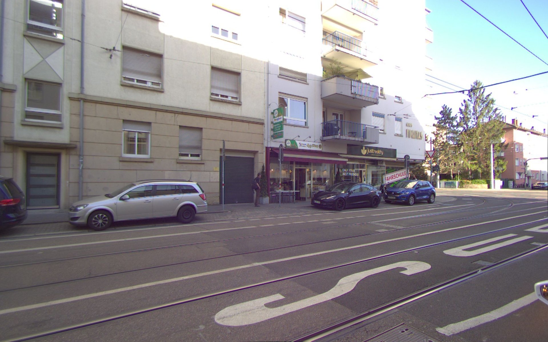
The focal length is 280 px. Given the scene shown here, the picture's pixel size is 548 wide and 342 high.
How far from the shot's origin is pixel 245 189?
16.4m

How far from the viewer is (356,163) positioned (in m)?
22.2

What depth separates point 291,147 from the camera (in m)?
18.0

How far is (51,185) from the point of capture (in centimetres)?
1158

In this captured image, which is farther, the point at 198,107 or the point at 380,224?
the point at 198,107

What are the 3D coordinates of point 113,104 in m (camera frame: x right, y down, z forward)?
(-7.17, -2.92, 12.38)

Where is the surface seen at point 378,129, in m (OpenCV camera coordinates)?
(8.33, -3.41, 22.87)

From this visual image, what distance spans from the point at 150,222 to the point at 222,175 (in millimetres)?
4261

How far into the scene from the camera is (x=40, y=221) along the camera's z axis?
945 centimetres

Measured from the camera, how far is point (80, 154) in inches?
453

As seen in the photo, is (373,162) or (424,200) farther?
(373,162)

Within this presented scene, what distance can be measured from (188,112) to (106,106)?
11.7ft

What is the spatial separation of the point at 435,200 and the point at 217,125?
15141 mm

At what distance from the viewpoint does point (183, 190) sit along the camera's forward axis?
10278 millimetres

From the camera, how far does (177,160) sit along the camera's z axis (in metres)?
13.9

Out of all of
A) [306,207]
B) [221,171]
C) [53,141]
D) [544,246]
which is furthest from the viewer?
[221,171]

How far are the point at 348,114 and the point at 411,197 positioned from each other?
7926 mm

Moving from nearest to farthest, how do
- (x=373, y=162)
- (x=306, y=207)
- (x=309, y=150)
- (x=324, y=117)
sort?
(x=306, y=207) < (x=309, y=150) < (x=324, y=117) < (x=373, y=162)

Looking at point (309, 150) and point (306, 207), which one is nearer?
point (306, 207)

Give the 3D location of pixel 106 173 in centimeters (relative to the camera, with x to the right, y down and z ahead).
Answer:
(-737, 0, 1224)

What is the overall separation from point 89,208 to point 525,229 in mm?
13018

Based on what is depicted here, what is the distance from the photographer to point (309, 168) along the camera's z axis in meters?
19.4

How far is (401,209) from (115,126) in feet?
44.8
